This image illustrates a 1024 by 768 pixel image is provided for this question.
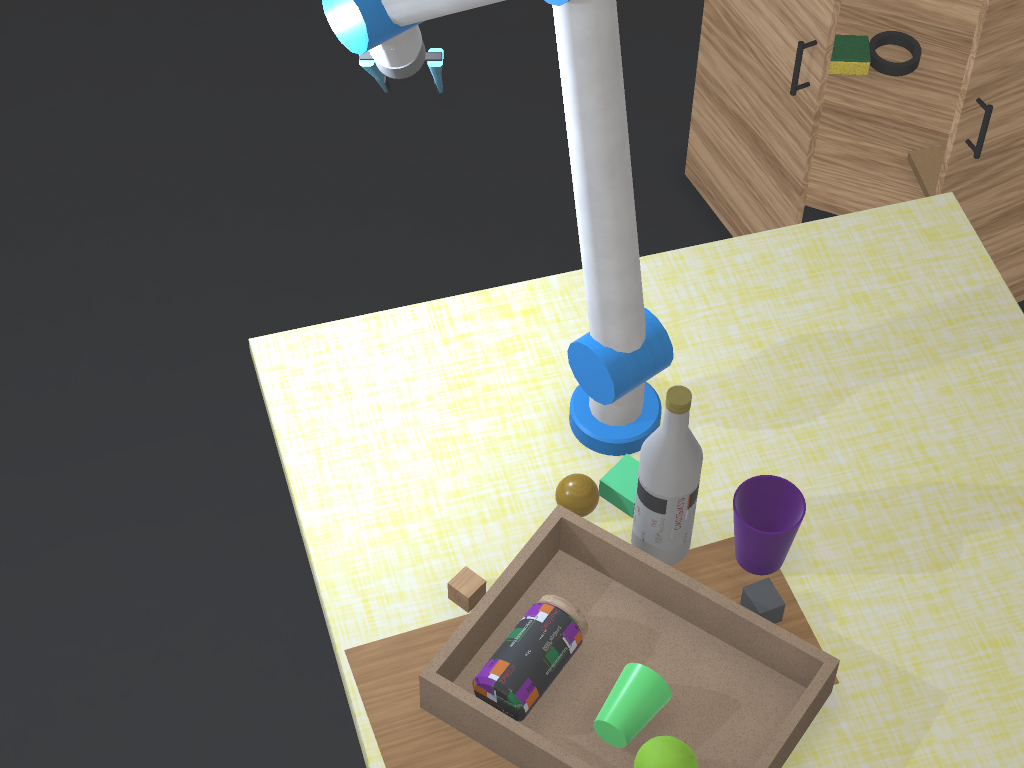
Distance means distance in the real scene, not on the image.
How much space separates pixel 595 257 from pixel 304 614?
1173mm

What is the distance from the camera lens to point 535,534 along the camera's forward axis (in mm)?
2601

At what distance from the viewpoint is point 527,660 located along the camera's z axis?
2484 millimetres

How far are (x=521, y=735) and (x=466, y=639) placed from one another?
151 mm

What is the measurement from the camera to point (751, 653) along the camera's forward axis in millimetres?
2573

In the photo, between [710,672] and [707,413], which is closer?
[710,672]

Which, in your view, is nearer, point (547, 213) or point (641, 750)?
point (641, 750)

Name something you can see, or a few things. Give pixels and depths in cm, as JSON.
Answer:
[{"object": "cup", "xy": [766, 522], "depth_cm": 267.6}]

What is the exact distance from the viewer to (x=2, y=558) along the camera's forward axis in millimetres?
3556

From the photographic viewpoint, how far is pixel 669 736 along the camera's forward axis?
96.00 inches

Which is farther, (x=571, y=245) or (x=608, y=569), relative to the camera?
(x=571, y=245)

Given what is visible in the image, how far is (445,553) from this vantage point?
8.767ft

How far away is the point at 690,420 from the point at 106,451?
1305mm

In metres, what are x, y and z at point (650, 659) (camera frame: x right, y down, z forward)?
(0.170, 0.338, 2.575)

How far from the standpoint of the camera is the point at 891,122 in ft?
13.77

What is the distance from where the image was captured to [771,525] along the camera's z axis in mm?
2676

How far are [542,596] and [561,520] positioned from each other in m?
0.10

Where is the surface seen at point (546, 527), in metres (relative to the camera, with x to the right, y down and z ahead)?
(0.043, 0.178, 2.608)
